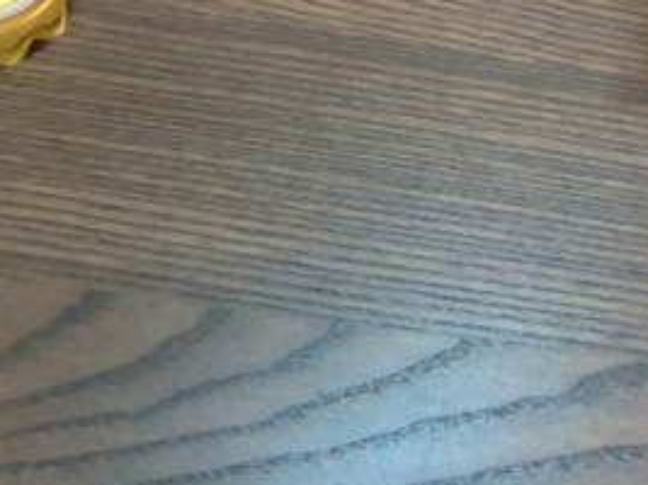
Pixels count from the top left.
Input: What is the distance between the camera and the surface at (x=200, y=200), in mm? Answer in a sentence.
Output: The depth of the surface at (x=200, y=200) is 209mm.
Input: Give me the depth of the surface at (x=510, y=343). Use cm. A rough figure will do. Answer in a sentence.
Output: Looking through the camera, the surface at (x=510, y=343) is about 20cm away.
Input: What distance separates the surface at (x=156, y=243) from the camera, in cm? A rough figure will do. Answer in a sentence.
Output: In camera coordinates, the surface at (x=156, y=243) has a depth of 20cm.
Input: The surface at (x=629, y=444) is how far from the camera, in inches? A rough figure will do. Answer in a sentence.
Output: The z-distance from the camera to the surface at (x=629, y=444) is 8in.
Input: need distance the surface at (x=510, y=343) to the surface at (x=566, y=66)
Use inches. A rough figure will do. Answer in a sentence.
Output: The direct distance between the surface at (x=510, y=343) and the surface at (x=566, y=66) works out to 4in.
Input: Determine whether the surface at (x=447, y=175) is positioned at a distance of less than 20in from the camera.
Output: yes
